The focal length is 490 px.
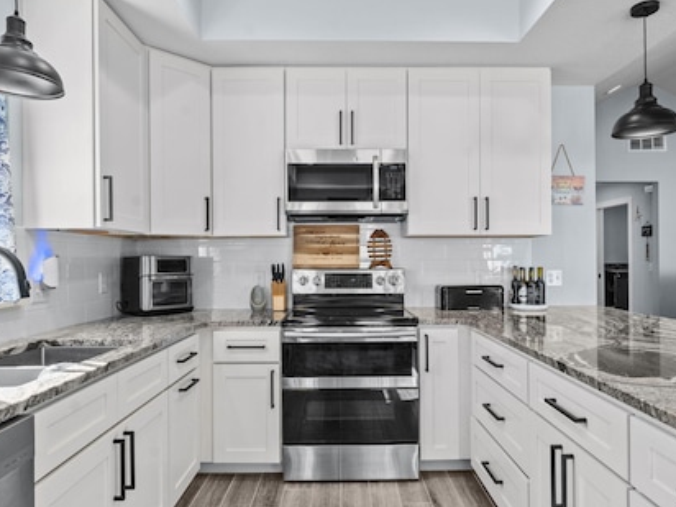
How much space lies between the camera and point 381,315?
2.98 m

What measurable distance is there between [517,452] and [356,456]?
0.99m

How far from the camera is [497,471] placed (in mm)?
2295

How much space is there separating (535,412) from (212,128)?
95.4 inches

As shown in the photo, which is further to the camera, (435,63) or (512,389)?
(435,63)

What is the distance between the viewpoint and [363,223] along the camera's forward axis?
3.40 metres

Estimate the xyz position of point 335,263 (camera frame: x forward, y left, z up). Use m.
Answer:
(3.39, 0.02, -0.07)

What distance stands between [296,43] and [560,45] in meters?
1.49

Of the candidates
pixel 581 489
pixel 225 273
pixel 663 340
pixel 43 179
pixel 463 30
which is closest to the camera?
pixel 581 489

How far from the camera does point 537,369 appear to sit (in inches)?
72.1

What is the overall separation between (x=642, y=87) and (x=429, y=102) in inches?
46.1

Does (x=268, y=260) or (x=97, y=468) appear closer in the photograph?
(x=97, y=468)

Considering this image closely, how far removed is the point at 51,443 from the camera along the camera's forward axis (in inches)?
53.1

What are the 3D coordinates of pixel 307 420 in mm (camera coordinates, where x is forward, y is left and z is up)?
(2731, 168, -929)

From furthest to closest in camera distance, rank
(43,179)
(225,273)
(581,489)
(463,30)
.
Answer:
(225,273) → (463,30) → (43,179) → (581,489)

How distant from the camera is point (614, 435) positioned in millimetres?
1304

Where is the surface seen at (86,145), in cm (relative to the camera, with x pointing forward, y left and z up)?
(226, 115, 49)

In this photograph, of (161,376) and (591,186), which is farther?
(591,186)

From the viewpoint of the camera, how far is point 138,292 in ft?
9.42

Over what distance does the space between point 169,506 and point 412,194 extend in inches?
84.8

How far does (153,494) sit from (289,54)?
2405mm

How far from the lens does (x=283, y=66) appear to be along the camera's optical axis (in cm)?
311

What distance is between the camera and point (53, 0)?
2.24 m
